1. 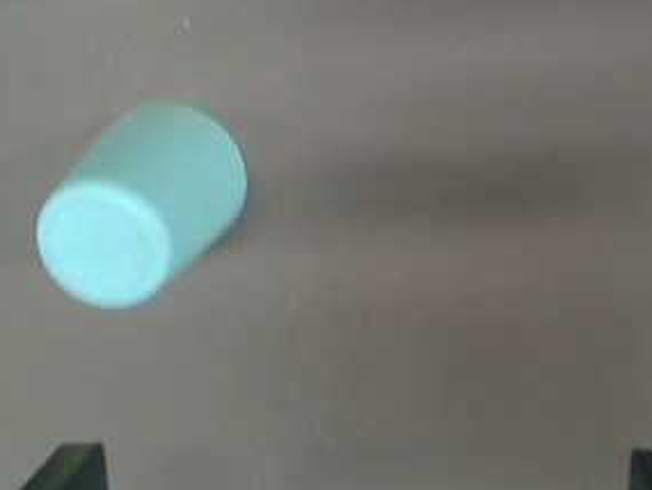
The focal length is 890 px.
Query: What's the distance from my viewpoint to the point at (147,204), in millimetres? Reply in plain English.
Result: Maybe 355 mm.
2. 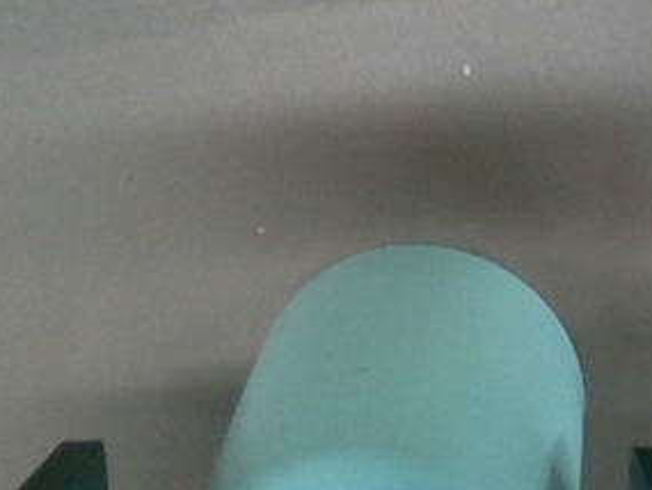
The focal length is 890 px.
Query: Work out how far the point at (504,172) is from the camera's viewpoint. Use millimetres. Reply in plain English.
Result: 189 mm or so.
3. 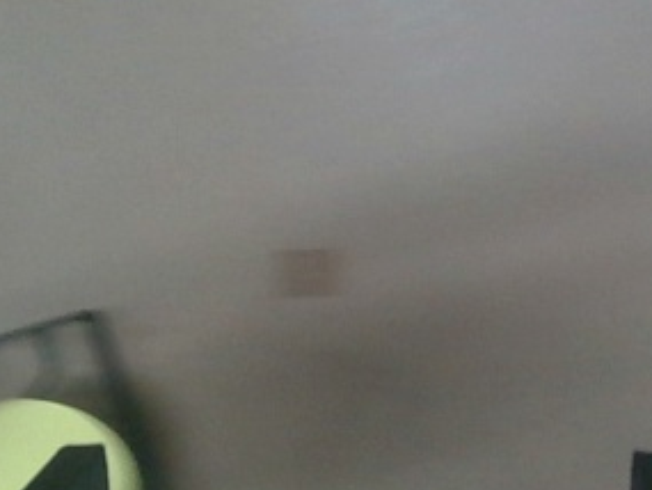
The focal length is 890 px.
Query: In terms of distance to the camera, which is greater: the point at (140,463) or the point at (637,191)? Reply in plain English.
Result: Farther: the point at (140,463)
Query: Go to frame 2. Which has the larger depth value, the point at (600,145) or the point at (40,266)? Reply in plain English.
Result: That's the point at (40,266).
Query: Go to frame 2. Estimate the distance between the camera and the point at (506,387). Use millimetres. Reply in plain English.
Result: It's about 148 mm away.
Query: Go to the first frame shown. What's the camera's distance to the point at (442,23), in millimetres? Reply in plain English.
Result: The depth is 387 mm.
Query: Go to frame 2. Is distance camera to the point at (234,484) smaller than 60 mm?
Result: No
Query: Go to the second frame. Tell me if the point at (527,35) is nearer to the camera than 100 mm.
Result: No
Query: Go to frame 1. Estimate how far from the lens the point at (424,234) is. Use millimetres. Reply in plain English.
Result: It's about 433 mm away.
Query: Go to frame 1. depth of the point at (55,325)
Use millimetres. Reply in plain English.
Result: Approximately 495 mm.
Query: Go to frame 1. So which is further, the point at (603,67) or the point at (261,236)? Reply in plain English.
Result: It's the point at (261,236).
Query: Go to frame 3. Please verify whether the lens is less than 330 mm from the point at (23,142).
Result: No
